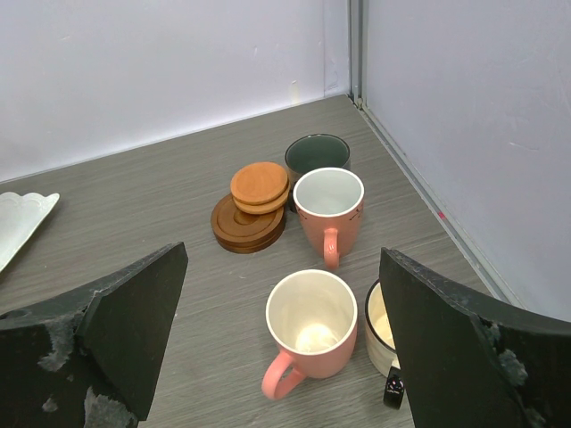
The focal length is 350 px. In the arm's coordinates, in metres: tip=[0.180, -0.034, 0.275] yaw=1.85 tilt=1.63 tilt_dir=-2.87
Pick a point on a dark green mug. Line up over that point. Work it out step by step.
Dark green mug: pixel (316, 151)
Where the gripper would land: (330, 415)
Offset right in the image ≈ 0.011 m (as if seen from straight overhead; perspective puts the point's pixel left of the landing spot)
Offset up in the image ≈ 0.326 m
Image right, in the arm's axes = (cos(yaw), sin(yaw)) = (cos(1.85), sin(1.85)) = (-0.276, 0.961)
Image up, in the arm's axes = (-sin(yaw), cos(yaw)) = (-0.961, -0.276)
Move = offset right * image right + offset up * image up = 0.011 * (-0.276, 0.961) + 0.326 * (-0.961, -0.276) = (-0.316, -0.079) m
Target = tip + move = (0.180, -0.034) + (-0.316, -0.079) = (-0.136, -0.113) m
Length of the move = sqrt((-0.316)^2 + (-0.079)^2) = 0.326 m
Lined up before moving (within 0.02 m)? 0.326 >= 0.02, so no
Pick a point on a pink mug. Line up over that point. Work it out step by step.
Pink mug: pixel (312, 305)
Where the gripper would land: (330, 415)
Offset right in the image ≈ -0.007 m
Offset up in the image ≈ 0.089 m
Image right, in the arm's axes = (cos(yaw), sin(yaw)) = (cos(1.85), sin(1.85)) = (-0.276, 0.961)
Image up, in the arm's axes = (-sin(yaw), cos(yaw)) = (-0.961, -0.276)
Move = offset right * image right + offset up * image up = -0.007 * (-0.276, 0.961) + 0.089 * (-0.961, -0.276) = (-0.084, -0.031) m
Target = tip + move = (0.180, -0.034) + (-0.084, -0.031) = (0.096, -0.065) m
Length of the move = sqrt((-0.084)^2 + (-0.031)^2) = 0.090 m
Lined up before moving (within 0.02 m)? 0.090 >= 0.02, so no
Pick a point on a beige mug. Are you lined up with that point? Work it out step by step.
Beige mug: pixel (381, 349)
Where the gripper would land: (330, 415)
Offset right in the image ≈ 0.054 m
Offset up in the image ≈ 0.037 m
Image right, in the arm's axes = (cos(yaw), sin(yaw)) = (cos(1.85), sin(1.85)) = (-0.276, 0.961)
Image up, in the arm's axes = (-sin(yaw), cos(yaw)) = (-0.961, -0.276)
Move = offset right * image right + offset up * image up = 0.054 * (-0.276, 0.961) + 0.037 * (-0.961, -0.276) = (-0.050, 0.042) m
Target = tip + move = (0.180, -0.034) + (-0.050, 0.042) = (0.130, 0.008) m
Length of the move = sqrt((-0.050)^2 + 0.042^2) = 0.065 m
Lined up (within 0.02 m)? 0.065 >= 0.02, so no
